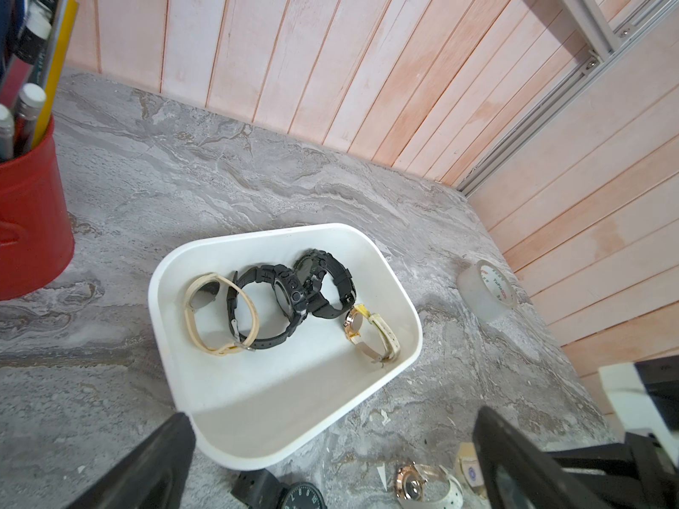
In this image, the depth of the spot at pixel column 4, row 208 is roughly 15.3 cm.
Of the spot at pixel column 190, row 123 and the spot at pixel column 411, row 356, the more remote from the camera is the spot at pixel column 190, row 123.
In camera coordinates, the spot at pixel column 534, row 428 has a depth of 41.4 cm.
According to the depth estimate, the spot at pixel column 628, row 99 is 57.1 cm from the camera.
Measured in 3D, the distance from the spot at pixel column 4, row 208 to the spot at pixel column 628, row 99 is 89.1 cm.
